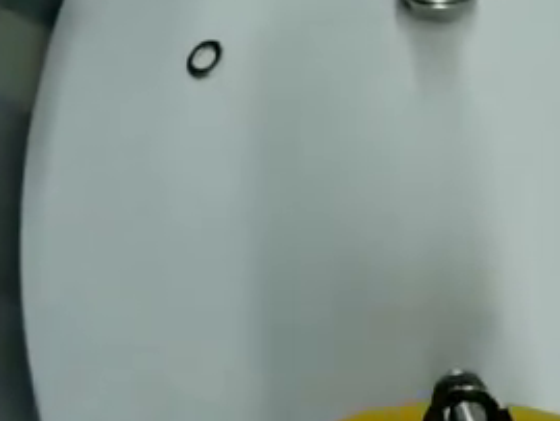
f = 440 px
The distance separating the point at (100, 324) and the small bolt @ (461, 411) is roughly 15.4 cm.
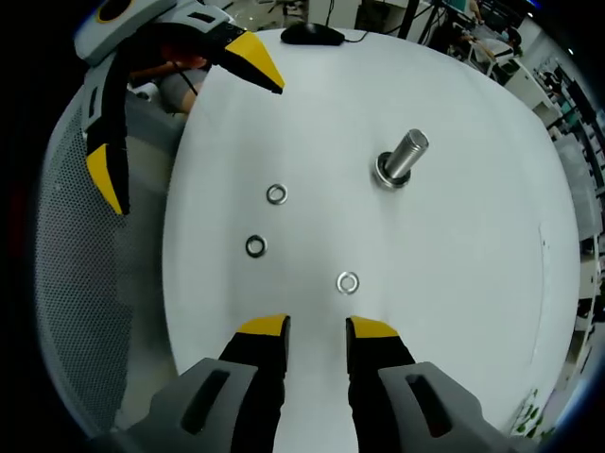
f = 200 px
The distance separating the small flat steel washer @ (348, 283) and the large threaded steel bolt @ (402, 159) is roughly 10.9 cm.
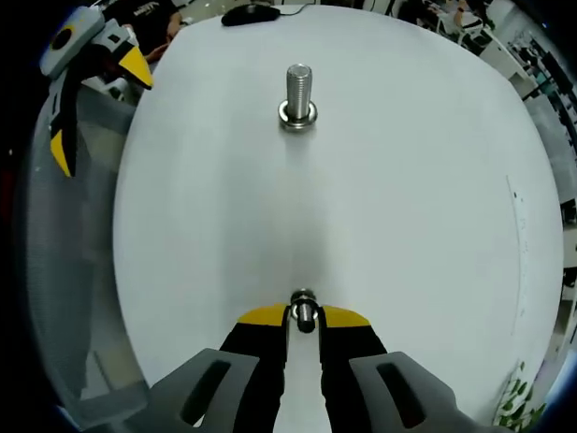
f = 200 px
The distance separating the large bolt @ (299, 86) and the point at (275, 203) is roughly 9.5 cm.
